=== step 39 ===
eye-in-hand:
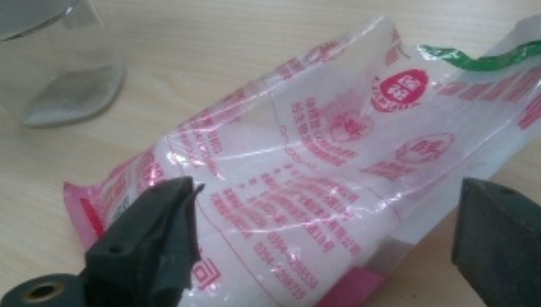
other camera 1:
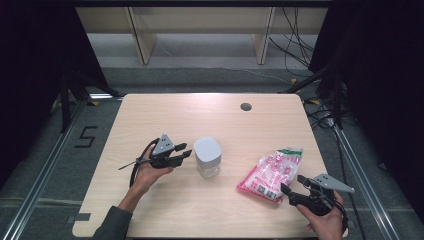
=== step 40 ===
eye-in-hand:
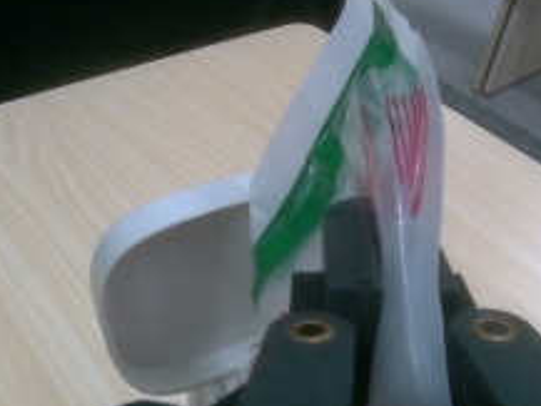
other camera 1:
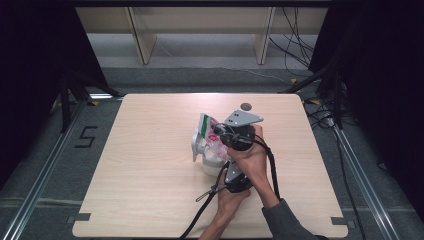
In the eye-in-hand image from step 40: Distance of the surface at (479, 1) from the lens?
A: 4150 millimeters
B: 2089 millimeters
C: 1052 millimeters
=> B
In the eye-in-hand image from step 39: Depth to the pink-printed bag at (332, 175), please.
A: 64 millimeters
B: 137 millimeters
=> B
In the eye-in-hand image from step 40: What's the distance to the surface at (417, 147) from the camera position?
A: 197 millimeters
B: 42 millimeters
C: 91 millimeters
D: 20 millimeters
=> C
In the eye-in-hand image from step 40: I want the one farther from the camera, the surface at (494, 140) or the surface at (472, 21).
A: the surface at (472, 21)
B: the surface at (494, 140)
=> A
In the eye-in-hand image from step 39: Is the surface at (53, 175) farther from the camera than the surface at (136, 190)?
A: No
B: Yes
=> B
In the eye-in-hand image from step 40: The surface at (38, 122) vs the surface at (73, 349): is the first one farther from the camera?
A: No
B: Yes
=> B
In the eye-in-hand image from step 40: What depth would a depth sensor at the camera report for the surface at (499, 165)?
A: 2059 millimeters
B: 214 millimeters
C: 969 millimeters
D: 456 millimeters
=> D
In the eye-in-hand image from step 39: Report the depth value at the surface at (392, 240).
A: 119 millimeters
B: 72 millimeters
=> A
